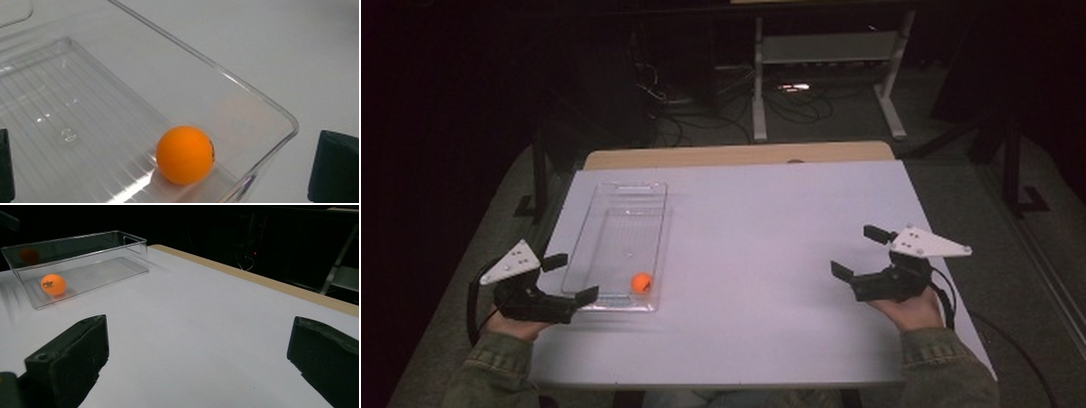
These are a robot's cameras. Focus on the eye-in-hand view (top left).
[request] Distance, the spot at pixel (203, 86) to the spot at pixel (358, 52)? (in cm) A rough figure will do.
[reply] I get 22 centimetres.
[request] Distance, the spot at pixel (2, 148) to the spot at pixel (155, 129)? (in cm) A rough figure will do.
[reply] I get 19 centimetres.
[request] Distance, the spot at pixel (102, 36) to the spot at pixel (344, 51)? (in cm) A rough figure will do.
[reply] I get 29 centimetres.
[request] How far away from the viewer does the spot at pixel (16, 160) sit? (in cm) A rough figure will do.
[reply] I'd estimate 22 centimetres.
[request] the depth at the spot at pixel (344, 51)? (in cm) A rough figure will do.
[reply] The camera is 41 centimetres from the spot at pixel (344, 51).
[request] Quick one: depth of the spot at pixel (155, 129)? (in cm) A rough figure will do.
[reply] Somewhere near 26 centimetres.
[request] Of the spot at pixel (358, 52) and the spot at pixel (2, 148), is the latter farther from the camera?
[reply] no
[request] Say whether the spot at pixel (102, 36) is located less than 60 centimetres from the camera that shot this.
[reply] yes
